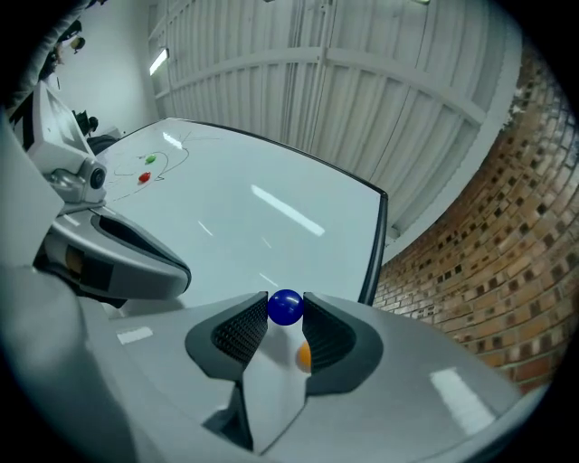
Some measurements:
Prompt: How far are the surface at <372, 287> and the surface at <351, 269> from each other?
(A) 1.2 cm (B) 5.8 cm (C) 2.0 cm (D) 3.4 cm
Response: D

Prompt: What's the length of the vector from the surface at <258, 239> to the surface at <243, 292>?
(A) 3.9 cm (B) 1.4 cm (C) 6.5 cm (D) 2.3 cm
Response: C

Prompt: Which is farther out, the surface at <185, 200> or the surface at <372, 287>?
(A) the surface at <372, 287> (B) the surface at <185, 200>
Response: B

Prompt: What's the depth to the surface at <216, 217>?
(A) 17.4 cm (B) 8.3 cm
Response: A

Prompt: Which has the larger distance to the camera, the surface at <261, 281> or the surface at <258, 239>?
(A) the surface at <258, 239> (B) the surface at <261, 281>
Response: A

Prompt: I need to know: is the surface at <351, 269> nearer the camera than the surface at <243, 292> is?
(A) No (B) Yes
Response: A

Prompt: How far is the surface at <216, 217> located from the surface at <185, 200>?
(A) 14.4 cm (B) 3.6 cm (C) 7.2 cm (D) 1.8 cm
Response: C

